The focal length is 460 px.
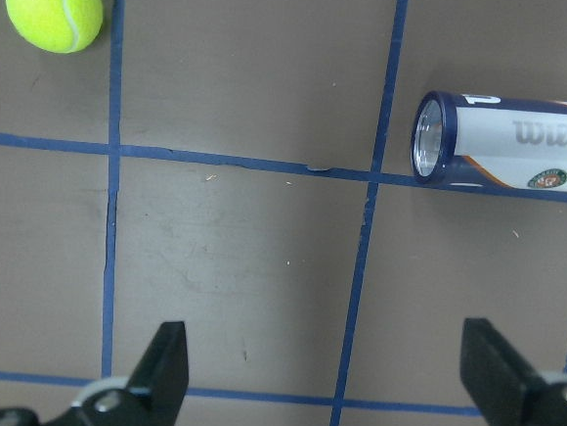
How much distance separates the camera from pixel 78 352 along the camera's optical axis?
45.6 cm

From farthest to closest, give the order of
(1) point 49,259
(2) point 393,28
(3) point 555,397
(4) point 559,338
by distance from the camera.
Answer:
(4) point 559,338 > (1) point 49,259 > (2) point 393,28 > (3) point 555,397

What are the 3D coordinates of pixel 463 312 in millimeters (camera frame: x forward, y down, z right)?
(460, 101, 183)

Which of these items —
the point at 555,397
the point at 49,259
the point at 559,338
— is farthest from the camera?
the point at 559,338

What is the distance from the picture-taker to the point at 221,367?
0.465 metres

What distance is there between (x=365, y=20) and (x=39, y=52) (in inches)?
11.09

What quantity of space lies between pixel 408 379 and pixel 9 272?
0.410 m

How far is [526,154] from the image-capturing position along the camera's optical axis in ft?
1.159

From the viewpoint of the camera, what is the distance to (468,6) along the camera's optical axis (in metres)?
0.398

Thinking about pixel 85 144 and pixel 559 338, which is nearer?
pixel 85 144

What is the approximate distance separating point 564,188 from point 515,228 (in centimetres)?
7.6

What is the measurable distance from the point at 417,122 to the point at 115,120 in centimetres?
26.9

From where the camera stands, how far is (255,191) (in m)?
0.427

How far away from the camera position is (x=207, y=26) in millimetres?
395

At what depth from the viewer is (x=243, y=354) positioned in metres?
0.463

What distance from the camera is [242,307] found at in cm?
45.1

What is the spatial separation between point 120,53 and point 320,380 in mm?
366

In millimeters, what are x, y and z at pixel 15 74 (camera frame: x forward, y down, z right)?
(399, -119, -232)

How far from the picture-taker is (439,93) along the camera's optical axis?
14.47 inches

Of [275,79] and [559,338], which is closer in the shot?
[275,79]

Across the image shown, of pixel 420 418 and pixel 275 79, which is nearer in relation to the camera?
pixel 275 79

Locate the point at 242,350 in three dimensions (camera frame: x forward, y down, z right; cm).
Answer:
(46.1, 13.9, -4.1)

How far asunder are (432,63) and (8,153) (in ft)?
1.273
